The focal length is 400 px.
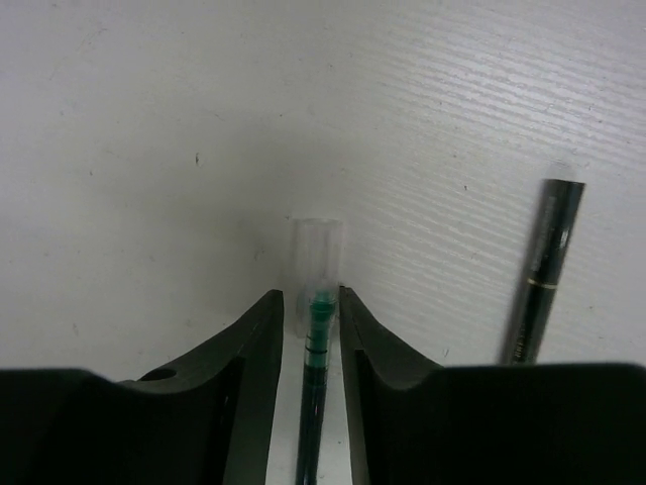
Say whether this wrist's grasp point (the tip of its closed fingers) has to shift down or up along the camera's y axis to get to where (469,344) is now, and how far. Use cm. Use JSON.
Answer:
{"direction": "down", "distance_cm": 1.8}

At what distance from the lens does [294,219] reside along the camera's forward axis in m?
0.147

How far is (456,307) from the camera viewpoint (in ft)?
0.488

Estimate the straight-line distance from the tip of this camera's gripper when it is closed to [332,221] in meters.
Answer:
0.029

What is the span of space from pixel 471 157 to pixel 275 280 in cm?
8.4

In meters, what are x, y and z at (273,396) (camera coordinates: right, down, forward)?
(-0.015, 0.045, 0.118)

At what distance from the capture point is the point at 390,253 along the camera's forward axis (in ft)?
0.480

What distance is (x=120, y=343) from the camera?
16.7 cm

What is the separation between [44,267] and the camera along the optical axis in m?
0.162

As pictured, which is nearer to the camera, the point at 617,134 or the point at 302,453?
the point at 617,134

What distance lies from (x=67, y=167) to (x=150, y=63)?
52 millimetres

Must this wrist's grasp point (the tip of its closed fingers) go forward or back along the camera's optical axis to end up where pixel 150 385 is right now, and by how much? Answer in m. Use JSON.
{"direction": "back", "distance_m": 0.088}

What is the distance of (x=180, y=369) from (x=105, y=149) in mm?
107

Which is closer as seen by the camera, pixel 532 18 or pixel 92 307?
pixel 532 18

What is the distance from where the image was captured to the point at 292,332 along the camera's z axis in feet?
0.518

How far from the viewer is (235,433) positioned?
2.83 inches

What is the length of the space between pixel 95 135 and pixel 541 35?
157 millimetres

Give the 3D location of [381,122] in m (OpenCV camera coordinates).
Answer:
(0.019, -0.042, 0.135)

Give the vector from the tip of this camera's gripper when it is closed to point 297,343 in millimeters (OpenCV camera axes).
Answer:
(-6, 20, 10)

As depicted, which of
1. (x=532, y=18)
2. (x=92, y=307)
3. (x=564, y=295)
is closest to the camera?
(x=532, y=18)

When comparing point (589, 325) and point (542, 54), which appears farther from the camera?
point (589, 325)

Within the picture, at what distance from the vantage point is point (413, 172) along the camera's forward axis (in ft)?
0.454

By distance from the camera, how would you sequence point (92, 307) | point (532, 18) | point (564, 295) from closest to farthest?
1. point (532, 18)
2. point (564, 295)
3. point (92, 307)

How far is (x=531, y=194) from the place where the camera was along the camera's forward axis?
13.6cm

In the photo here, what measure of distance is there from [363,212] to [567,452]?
118 mm

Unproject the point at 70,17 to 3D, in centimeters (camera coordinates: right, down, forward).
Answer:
(-8.8, -7.9, 13.7)
